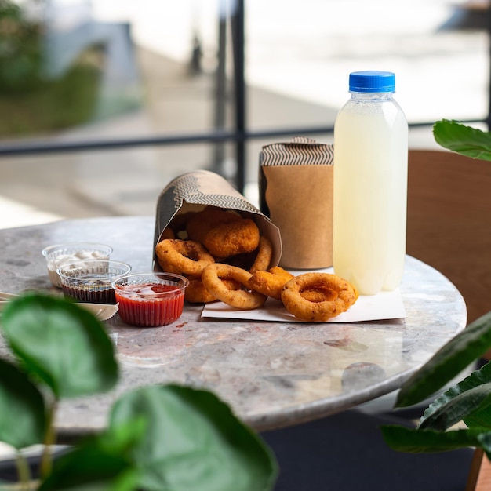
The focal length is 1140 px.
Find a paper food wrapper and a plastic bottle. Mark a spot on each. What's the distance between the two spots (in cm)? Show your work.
Paper food wrapper: at (300, 200), depth ≈ 109.8 cm
Plastic bottle: at (370, 185), depth ≈ 101.7 cm
Offset in the image plane ≈ 6.0 cm
Depth offset = 109.8 − 101.7 = 8.1 cm
Distance = √(offset in the image plane² + depth offset²) = √(6.0² + 8.1²) = 10.1 cm
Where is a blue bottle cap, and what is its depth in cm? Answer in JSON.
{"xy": [372, 81], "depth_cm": 97.9}
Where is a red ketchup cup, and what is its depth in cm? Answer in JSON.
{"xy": [150, 298], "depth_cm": 94.7}
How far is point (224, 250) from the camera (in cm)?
102.6
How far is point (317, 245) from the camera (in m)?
1.112
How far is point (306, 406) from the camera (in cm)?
82.9
